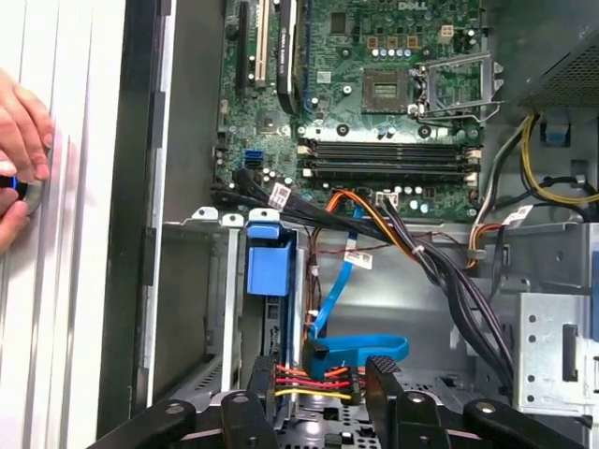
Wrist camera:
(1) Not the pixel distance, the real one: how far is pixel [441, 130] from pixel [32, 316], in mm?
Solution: 455mm
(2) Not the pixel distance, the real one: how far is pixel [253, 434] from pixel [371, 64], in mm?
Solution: 340mm
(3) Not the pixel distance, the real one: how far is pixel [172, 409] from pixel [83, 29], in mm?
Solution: 449mm
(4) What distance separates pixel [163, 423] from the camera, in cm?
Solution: 9.7cm
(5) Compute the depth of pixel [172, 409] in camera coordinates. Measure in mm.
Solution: 104mm
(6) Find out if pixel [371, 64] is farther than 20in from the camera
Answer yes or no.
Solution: No
